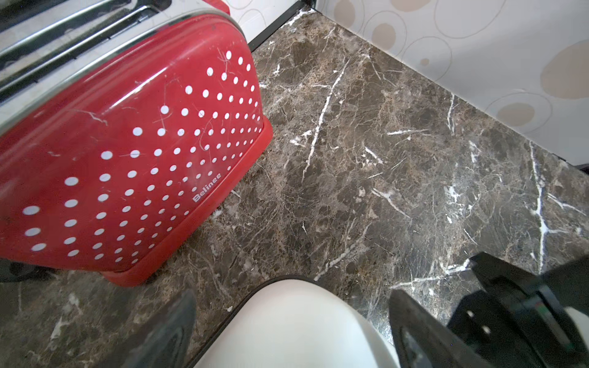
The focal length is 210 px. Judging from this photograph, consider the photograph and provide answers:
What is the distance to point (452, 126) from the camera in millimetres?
401

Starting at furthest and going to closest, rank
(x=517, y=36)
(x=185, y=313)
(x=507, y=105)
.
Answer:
(x=507, y=105) > (x=517, y=36) > (x=185, y=313)

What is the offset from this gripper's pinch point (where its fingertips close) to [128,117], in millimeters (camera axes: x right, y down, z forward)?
(-110, -92, 43)

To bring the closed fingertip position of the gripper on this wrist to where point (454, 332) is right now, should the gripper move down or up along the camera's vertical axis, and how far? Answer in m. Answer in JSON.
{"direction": "down", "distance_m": 0.073}

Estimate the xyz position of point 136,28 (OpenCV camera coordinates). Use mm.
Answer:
(-109, -102, 144)

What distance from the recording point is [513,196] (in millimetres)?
362

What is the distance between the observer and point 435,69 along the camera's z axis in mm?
484

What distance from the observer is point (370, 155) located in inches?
14.10

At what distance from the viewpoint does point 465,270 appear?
12.13 inches

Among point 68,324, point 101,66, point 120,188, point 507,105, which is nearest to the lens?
point 101,66

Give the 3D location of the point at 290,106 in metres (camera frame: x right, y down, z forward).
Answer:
(-0.003, -0.130, 0.375)

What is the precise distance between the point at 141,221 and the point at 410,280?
0.342m

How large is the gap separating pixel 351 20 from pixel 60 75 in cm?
58.4

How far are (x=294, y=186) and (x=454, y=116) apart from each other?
0.357 meters

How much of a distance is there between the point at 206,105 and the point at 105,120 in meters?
0.075

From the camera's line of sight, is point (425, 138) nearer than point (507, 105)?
Yes

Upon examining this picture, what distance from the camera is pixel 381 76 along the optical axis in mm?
426

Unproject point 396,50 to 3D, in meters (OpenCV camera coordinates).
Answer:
(0.255, -0.305, 0.505)

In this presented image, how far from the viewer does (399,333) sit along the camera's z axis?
0.086 metres

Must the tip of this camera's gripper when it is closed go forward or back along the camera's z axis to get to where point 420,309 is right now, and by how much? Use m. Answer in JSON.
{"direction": "back", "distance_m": 0.017}

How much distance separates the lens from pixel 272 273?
0.913 feet

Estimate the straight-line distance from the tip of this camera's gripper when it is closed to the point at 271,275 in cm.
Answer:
19.5

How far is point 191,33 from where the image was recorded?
15.4 centimetres

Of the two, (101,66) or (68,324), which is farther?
(68,324)

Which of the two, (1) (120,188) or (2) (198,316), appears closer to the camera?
(1) (120,188)

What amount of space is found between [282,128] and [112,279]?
0.295 metres

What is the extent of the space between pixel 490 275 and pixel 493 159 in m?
0.332
